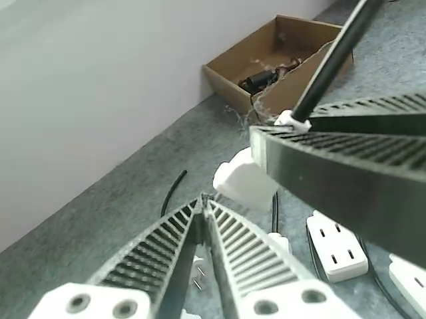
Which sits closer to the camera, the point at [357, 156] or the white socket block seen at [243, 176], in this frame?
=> point at [357, 156]
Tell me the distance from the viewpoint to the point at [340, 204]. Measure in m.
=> 0.069
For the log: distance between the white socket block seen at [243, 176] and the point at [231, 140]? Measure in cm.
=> 27.4
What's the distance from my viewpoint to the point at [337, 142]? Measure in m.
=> 0.076
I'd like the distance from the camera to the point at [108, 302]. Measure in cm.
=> 6.5
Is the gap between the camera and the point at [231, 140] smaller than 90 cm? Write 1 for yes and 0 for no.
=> 1
